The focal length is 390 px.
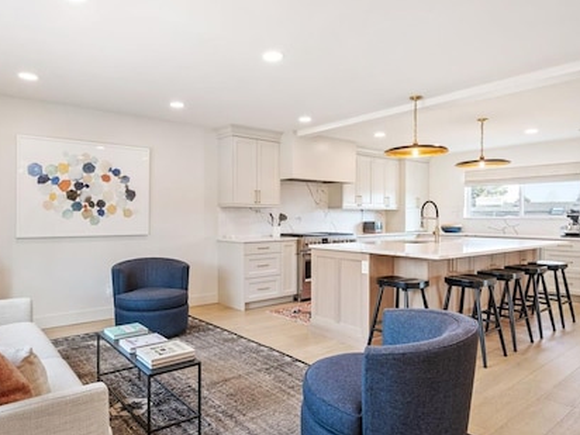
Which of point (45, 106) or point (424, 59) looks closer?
point (424, 59)

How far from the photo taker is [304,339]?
3913mm

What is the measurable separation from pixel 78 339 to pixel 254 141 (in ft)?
10.8

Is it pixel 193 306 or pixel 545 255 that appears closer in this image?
pixel 193 306

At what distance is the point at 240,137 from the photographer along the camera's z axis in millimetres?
5303

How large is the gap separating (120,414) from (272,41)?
264cm

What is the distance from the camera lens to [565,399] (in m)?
2.88

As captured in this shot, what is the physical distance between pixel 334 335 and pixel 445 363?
97.4 inches

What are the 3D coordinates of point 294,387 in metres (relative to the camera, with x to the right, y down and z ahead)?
(0.02, 1.21, 2.83)

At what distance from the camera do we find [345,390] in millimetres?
1796

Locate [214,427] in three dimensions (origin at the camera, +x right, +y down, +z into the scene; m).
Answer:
(-0.45, 1.22, 2.26)

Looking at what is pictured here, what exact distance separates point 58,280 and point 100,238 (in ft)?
2.09

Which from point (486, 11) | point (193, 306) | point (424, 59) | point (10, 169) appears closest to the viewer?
point (486, 11)

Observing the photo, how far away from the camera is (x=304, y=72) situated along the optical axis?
11.1ft

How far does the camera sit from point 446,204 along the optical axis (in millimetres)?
8003

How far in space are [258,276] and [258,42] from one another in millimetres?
3177

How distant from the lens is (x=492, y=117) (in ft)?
16.4

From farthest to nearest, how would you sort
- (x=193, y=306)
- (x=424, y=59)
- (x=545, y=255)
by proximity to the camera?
(x=545, y=255)
(x=193, y=306)
(x=424, y=59)

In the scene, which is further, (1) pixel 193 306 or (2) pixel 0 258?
(1) pixel 193 306

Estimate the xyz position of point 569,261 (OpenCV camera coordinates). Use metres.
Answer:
(4.01, 0.63, 6.20)

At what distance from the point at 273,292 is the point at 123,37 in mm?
3701

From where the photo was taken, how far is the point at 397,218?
8048mm

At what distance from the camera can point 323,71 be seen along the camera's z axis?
11.0ft
